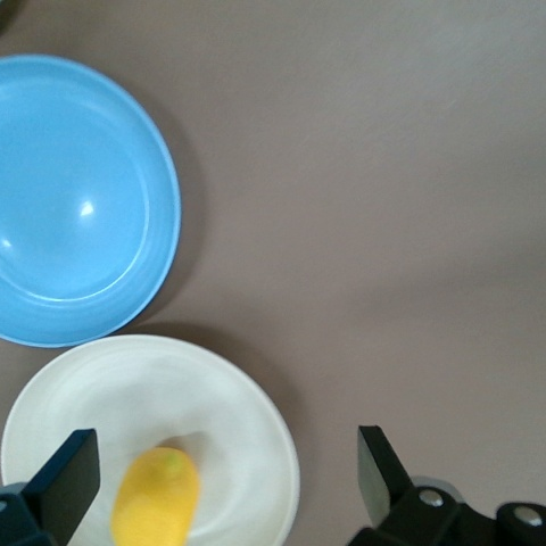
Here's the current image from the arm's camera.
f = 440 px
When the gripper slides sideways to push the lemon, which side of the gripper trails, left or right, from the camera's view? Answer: Right
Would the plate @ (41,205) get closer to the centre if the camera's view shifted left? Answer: Yes
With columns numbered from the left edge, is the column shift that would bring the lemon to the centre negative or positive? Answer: Positive
